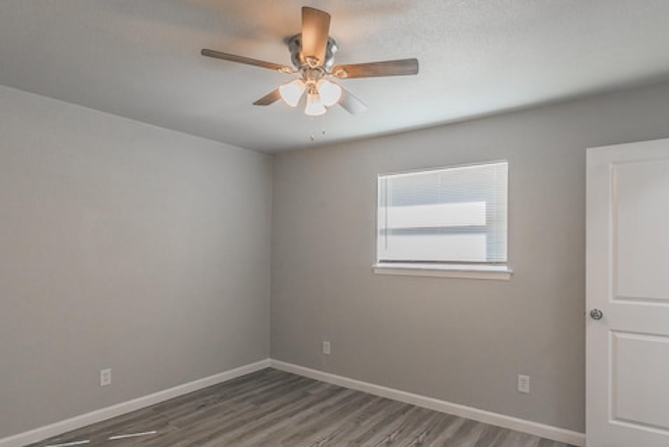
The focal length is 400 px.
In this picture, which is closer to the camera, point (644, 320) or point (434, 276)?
point (644, 320)

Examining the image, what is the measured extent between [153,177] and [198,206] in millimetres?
527

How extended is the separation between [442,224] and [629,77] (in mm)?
1607

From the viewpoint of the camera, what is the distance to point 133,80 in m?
2.62

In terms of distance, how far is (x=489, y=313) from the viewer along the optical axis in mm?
3281

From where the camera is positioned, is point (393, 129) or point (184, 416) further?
point (393, 129)

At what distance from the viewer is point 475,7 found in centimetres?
191

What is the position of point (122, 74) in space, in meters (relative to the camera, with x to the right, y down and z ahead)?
(-1.36, -0.94, 2.54)

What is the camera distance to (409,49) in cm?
228

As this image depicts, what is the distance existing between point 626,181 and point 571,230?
0.46 meters

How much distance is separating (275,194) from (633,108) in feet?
10.9

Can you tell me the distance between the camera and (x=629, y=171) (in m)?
2.74

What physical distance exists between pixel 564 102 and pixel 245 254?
10.6 ft

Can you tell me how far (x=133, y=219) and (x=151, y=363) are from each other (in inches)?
51.2

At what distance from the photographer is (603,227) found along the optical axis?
9.15ft

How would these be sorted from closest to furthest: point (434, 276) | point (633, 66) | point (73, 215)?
point (633, 66) < point (73, 215) < point (434, 276)

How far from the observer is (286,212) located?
461cm

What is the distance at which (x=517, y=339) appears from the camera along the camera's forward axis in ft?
10.3

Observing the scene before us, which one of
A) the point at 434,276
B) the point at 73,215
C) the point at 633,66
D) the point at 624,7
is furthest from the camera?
the point at 434,276

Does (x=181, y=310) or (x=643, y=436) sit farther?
(x=181, y=310)

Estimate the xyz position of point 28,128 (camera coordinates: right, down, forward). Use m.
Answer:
(-2.19, -0.68, 2.78)

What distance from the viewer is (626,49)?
2.33 metres

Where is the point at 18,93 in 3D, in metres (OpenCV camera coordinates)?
(-2.22, -0.91, 2.75)
